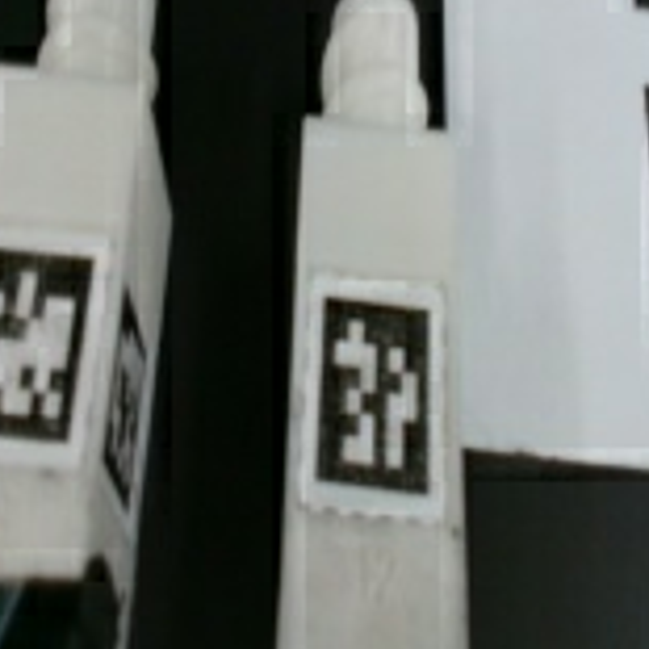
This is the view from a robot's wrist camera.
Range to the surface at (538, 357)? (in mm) 153 mm.
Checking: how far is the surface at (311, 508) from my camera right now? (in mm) 111 mm.
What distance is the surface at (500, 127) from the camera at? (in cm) 16.8 cm.
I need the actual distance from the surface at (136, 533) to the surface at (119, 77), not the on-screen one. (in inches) 2.1 in.
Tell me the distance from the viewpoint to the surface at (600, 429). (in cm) 14.9 cm.
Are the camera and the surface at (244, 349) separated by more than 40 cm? Nope.
